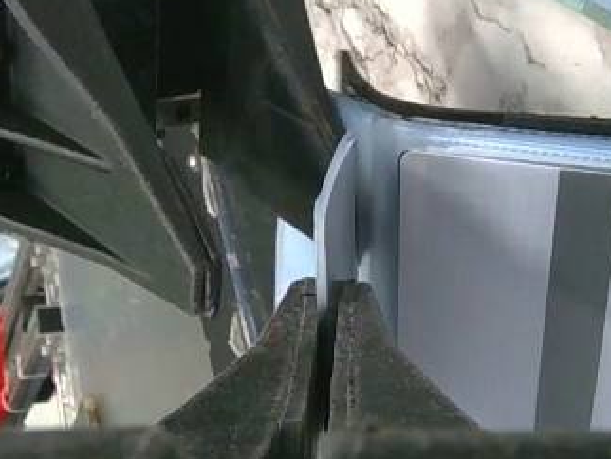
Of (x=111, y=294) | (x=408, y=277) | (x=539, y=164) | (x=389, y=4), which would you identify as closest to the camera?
(x=539, y=164)

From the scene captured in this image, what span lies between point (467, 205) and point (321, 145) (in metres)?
0.038

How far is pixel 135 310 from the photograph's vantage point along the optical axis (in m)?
0.624

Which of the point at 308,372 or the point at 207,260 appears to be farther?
the point at 207,260

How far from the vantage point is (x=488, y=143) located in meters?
0.160

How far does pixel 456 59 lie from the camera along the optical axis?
27.0 cm

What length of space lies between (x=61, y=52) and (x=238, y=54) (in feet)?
0.183

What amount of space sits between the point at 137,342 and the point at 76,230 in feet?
1.499

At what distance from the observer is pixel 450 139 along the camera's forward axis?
16.4 centimetres

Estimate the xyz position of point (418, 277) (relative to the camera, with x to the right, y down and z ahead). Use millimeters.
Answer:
(27, 11, 175)

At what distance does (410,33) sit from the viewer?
0.967 feet

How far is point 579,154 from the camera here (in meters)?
0.151

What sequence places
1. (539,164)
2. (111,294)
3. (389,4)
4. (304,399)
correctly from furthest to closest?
(111,294) → (389,4) → (539,164) → (304,399)

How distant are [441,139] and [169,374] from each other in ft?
1.389

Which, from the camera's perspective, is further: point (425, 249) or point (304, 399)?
point (425, 249)

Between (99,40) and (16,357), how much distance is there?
0.909 metres

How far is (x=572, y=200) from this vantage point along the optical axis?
0.152 metres

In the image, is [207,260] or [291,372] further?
[207,260]

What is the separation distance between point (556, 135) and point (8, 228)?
13.1cm

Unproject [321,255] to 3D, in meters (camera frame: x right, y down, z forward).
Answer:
(0.003, 0.005, 0.138)

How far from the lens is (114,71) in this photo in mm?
160

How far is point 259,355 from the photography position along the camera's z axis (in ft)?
0.347

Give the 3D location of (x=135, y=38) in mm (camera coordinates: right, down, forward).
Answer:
(-46, -51, 203)
